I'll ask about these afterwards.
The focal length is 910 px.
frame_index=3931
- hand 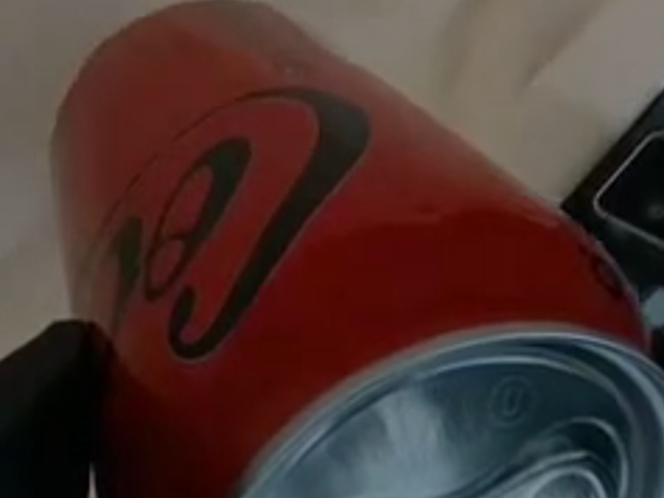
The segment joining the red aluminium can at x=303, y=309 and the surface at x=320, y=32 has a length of 7 inches.
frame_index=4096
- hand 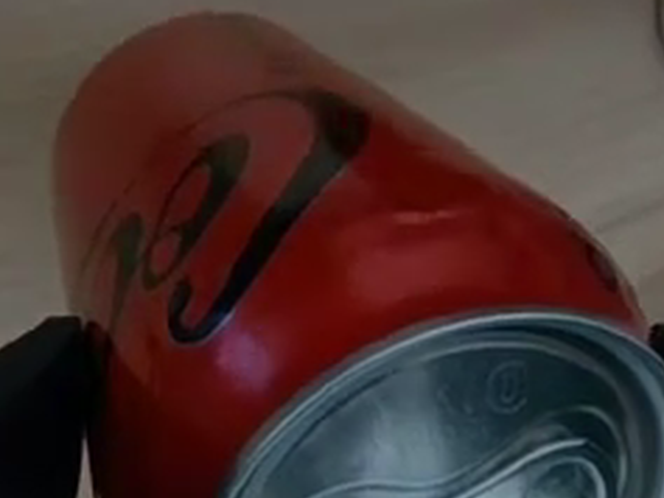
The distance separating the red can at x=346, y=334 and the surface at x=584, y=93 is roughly 8 inches.
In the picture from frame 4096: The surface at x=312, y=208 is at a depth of 4 inches.
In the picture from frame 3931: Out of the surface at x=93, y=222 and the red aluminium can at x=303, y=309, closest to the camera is the red aluminium can at x=303, y=309.
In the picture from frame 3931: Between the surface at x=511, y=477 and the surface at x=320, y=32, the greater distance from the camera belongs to the surface at x=320, y=32.
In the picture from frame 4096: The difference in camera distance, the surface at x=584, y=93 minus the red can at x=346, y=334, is 7 inches.
